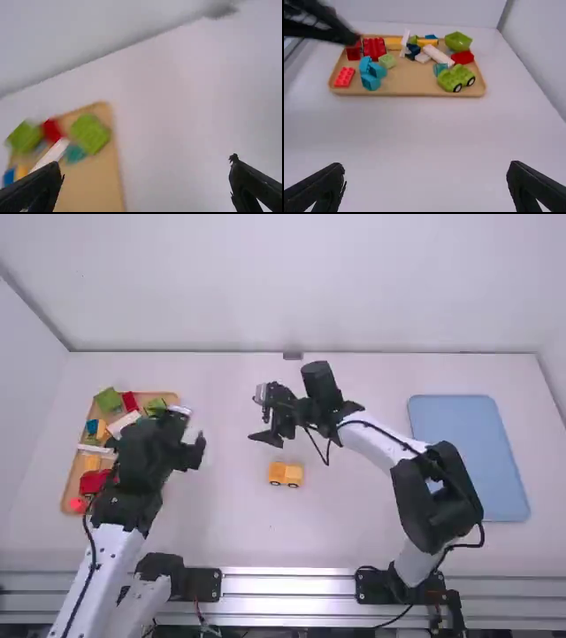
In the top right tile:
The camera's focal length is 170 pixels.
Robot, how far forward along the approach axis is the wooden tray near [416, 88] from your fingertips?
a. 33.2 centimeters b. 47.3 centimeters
a. 33.2 centimeters
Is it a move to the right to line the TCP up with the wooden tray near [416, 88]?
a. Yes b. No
b. No
